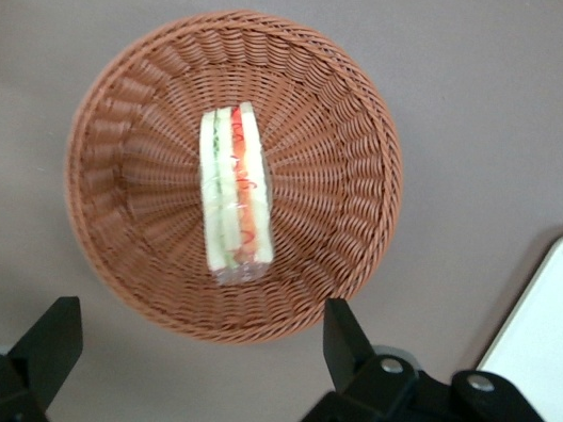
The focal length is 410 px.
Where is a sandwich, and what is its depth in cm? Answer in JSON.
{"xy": [236, 190], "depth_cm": 31.1}
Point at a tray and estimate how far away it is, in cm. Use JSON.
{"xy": [541, 337], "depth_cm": 42.3}
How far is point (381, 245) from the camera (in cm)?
35.7
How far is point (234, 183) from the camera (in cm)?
31.4
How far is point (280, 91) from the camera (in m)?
0.387
